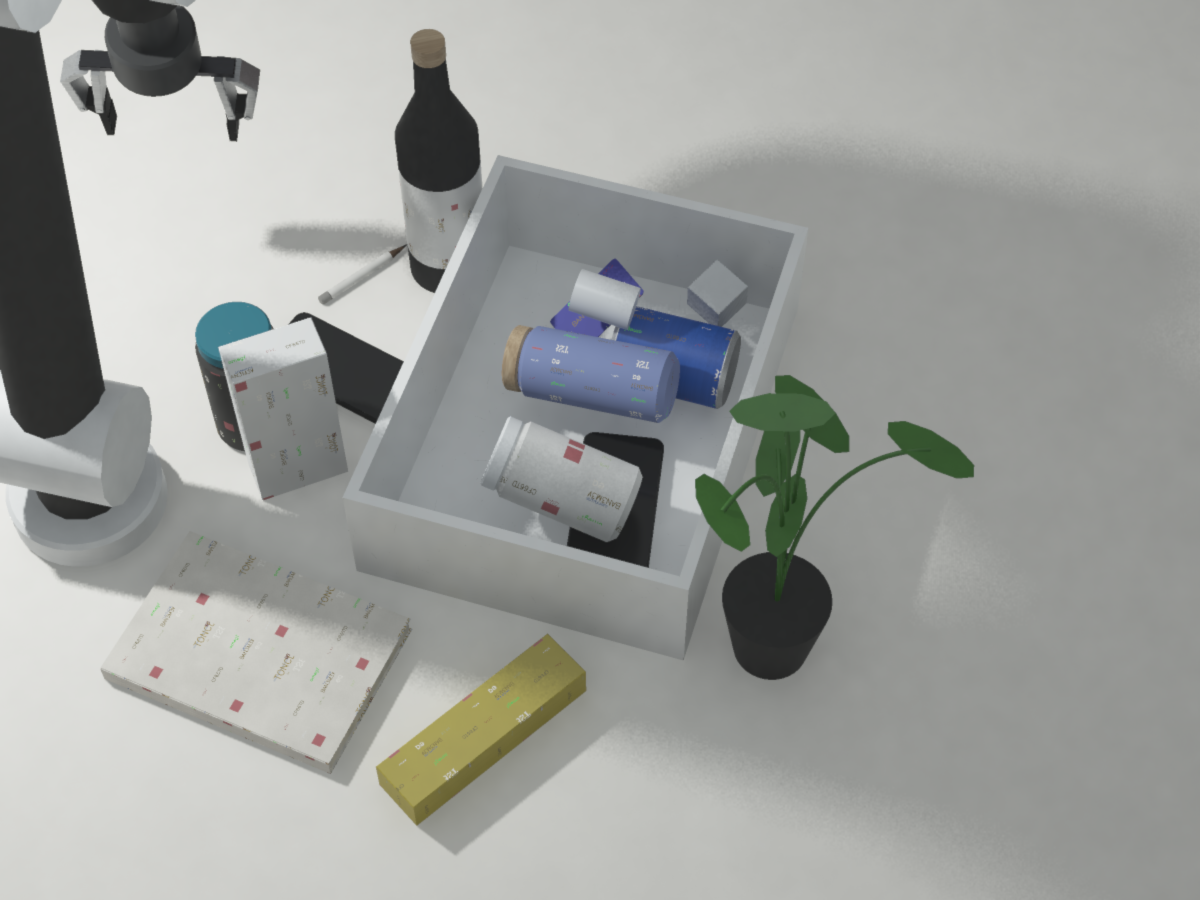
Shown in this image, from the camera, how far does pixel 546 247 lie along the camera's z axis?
1995mm

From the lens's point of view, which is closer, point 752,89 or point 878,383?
point 878,383

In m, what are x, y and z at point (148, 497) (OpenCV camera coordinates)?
(-0.399, 0.042, 1.808)

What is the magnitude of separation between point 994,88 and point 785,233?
399mm

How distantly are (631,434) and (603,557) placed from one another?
23.5cm

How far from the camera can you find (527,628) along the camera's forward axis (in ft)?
5.822

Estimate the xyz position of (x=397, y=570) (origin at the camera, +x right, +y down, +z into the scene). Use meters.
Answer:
(-0.176, 0.105, 1.783)

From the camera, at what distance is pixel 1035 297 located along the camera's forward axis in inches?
77.89

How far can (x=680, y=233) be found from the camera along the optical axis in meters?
1.916

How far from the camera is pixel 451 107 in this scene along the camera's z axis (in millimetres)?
1805

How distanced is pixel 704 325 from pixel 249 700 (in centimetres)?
52.9

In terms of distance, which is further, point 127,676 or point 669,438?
point 669,438

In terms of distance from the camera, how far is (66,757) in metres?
1.706

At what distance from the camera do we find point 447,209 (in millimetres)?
1877

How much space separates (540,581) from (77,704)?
406mm

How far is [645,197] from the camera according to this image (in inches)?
74.47

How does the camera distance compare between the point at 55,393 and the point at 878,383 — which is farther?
the point at 878,383
